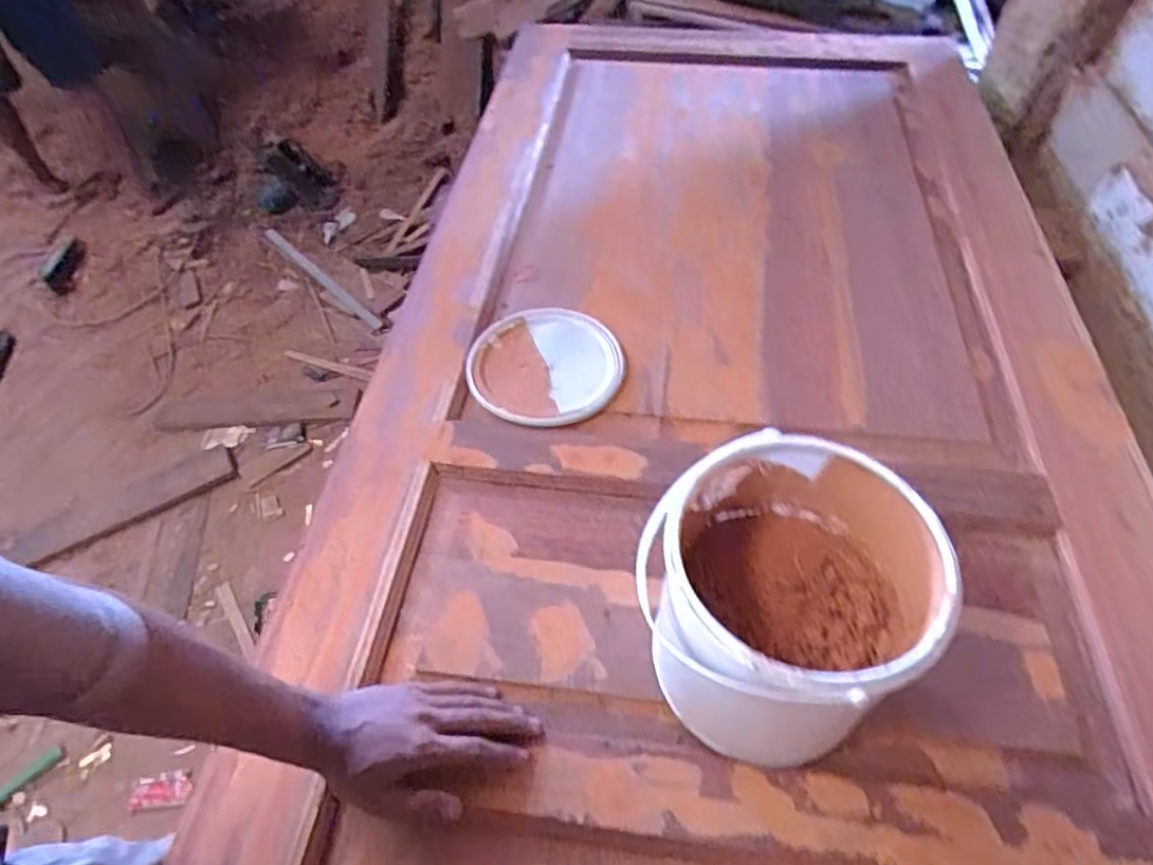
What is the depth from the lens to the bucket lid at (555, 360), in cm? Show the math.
Edge pixels: (464, 367), (626, 367)
Actual span parallel to the image plane ≈ 18.5 cm
Span in pixels = 626 - 464 = 162 px
Focal length ≈ 680 px
Depth = focal length * actual span / span in pixels = 680 * 18.5 / 162 = 77.7 cm
